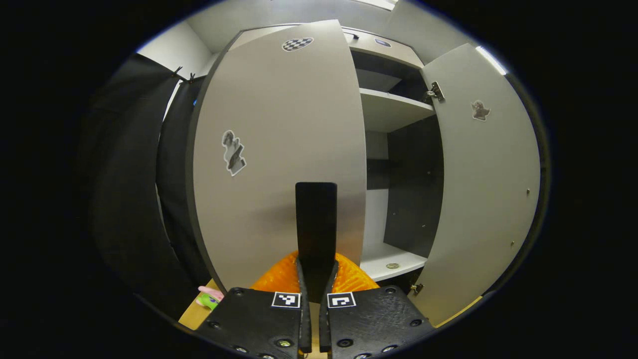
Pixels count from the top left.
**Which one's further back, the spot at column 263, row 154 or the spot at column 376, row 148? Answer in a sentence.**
That would be the spot at column 376, row 148.

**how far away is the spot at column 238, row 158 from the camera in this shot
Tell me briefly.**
Maybe 20.7cm.

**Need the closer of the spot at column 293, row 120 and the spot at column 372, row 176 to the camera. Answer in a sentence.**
The spot at column 293, row 120 is the nearer one.

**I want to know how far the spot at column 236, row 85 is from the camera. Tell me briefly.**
Approximately 19.8cm.

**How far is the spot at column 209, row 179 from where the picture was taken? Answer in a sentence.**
Its depth is about 20.4cm.

